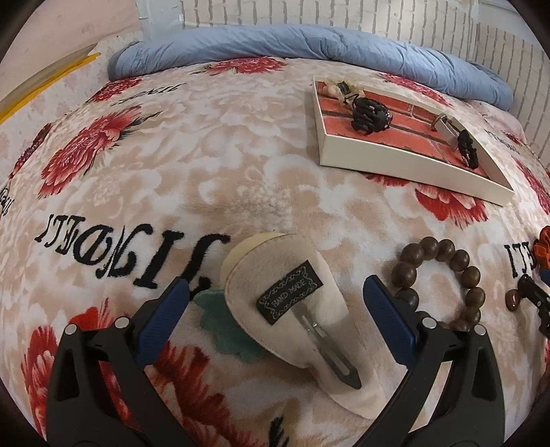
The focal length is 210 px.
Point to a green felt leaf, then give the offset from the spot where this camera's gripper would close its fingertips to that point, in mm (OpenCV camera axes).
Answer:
(219,326), offset (-31, 26, -24)

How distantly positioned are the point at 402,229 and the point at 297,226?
93 millimetres

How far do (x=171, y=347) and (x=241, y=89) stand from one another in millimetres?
412

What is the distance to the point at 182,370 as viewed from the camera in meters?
0.09

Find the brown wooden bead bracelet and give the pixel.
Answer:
(443,274)

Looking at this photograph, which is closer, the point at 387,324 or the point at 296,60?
the point at 387,324

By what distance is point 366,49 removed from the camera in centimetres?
54.2

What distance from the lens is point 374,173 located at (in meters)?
0.20

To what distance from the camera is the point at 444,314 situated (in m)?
0.11

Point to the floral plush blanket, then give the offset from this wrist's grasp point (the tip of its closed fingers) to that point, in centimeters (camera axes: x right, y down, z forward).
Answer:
(212,164), offset (-6.1, -8.8, 6.9)

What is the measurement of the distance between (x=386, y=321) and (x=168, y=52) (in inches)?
38.28

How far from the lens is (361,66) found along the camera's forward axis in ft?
1.96

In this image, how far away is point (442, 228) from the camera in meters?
0.16

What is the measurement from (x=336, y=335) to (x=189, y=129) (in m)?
0.28

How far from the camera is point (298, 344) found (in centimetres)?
9.1

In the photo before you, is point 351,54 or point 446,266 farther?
point 351,54

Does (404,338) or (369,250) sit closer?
(404,338)

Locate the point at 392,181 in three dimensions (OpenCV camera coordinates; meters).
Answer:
(0.122, -0.039, 0.195)

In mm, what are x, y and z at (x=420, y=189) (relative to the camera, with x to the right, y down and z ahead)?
(158, -32, 189)

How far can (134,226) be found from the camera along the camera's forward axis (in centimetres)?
15.2
